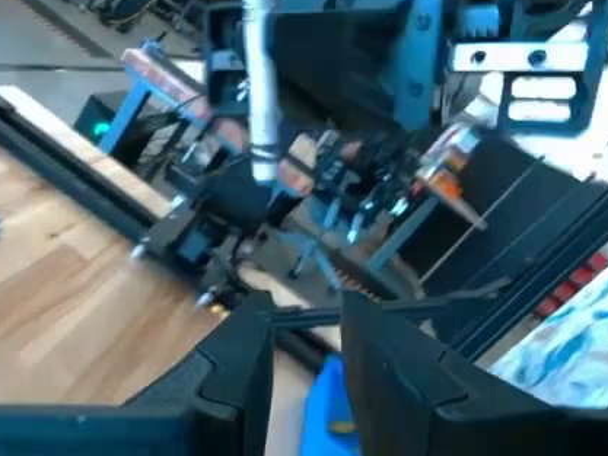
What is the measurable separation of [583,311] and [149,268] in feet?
9.822

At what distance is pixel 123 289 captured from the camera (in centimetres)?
52.9

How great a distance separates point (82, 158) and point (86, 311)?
331mm

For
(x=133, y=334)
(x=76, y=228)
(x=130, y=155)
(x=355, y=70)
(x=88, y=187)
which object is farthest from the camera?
(x=130, y=155)

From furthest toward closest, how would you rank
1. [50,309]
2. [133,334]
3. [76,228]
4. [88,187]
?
1. [88,187]
2. [76,228]
3. [133,334]
4. [50,309]

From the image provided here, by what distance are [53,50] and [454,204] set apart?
3.686m

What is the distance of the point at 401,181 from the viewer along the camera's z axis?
71.23 inches

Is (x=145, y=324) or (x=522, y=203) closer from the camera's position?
(x=145, y=324)

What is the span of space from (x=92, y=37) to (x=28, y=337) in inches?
192.06

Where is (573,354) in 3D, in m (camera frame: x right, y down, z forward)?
(1.432, 0.678, 2.607)

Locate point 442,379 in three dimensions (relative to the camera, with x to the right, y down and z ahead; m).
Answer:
(0.019, 0.021, 0.066)

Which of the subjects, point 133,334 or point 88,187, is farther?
point 88,187

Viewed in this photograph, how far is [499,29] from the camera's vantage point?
0.630 ft

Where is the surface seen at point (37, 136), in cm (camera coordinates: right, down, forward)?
(-37.2, -12.8, 63.0)

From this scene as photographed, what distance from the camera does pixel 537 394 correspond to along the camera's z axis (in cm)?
256.9

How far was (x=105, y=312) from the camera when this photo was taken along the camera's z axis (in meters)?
0.478

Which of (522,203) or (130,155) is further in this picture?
(522,203)

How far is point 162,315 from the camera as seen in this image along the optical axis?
540 mm

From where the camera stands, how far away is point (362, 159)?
188.9cm

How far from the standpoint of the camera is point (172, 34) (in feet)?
16.635

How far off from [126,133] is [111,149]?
7.9 cm

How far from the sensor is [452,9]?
0.192 metres

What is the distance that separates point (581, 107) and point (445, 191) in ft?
14.728
